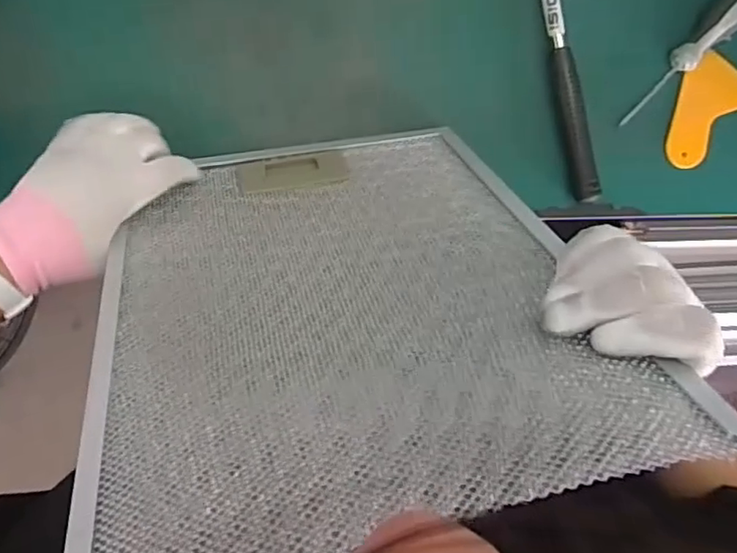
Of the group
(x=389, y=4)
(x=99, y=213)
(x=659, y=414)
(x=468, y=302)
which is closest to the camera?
(x=659, y=414)

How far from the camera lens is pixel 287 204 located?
0.428 meters

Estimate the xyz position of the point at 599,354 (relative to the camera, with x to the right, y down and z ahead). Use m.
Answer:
(0.109, 0.037, 0.295)

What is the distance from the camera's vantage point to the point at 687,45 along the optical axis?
1.751ft

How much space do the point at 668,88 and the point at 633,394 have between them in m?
0.378

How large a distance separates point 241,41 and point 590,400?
1.417 feet

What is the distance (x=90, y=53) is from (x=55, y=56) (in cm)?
2.9

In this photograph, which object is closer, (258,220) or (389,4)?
(258,220)

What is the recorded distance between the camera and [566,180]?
0.536 m

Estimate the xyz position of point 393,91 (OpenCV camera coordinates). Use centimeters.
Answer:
(2.1, -17.4, 54.2)

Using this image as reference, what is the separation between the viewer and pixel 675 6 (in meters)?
0.543

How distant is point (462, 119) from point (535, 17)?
4.02 inches

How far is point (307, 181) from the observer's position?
17.80 inches

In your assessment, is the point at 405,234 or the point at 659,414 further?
the point at 405,234

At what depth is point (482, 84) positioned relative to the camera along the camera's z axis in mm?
526

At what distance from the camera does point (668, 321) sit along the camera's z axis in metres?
0.282

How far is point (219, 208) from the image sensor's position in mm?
424

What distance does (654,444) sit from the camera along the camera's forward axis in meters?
0.251

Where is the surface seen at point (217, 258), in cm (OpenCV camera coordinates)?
(-10.4, -1.3, 38.4)

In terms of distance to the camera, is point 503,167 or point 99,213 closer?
point 99,213

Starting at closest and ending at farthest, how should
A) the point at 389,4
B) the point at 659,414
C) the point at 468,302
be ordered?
the point at 659,414 → the point at 468,302 → the point at 389,4

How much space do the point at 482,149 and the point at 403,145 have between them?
0.089m

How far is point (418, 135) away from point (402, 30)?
103mm
